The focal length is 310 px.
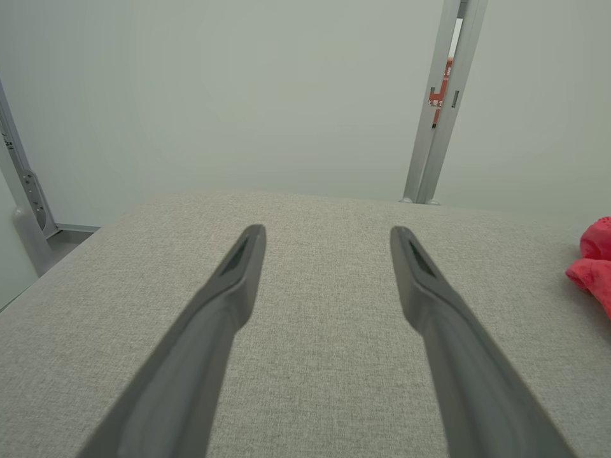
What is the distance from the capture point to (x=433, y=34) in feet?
1.925

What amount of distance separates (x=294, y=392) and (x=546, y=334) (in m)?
0.210

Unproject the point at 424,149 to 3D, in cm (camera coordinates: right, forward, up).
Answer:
(28.1, 70.9, 18.5)

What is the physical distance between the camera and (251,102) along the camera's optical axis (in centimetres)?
68.6

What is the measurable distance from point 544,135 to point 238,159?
2.326 feet

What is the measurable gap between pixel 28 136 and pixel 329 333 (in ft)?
3.067

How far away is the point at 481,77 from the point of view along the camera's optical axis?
2.023 ft

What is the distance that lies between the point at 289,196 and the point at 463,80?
47.4 centimetres

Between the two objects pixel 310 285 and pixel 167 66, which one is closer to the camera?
pixel 310 285

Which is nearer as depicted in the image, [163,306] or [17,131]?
[163,306]

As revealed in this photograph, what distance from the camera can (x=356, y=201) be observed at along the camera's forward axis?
449 mm

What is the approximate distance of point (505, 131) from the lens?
2.185 ft

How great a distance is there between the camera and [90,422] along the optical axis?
0.628ft

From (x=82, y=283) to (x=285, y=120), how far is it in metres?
0.527

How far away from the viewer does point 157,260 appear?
32.1 centimetres

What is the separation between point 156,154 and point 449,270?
721 millimetres

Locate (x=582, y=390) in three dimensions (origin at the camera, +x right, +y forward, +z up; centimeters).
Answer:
(19.7, 20.7, -11.5)

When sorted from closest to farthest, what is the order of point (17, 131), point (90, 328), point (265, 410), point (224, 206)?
point (265, 410)
point (90, 328)
point (224, 206)
point (17, 131)

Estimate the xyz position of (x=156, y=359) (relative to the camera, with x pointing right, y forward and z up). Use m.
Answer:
(-0.030, 0.064, -0.026)

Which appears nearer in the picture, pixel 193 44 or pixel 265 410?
pixel 265 410

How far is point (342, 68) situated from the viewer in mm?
634

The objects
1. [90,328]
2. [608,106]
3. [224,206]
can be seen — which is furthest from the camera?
[608,106]

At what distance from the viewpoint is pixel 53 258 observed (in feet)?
2.304
